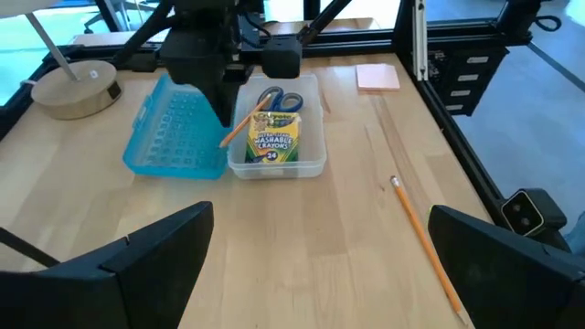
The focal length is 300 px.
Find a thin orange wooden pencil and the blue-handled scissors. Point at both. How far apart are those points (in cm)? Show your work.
Thin orange wooden pencil: at (226, 141), depth ~ 43.5 cm
Blue-handled scissors: at (285, 101), depth ~ 52.1 cm
Difference in the image plane ~ 11.4 cm
Depth difference = 52.1 - 43.5 = 8.6 cm
Distance = sqrt(difference in the image plane**2 + depth difference**2) = sqrt(11.4**2 + 8.6**2) = 14.3 cm
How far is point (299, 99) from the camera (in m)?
0.52
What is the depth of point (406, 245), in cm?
34.6
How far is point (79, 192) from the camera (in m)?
0.41
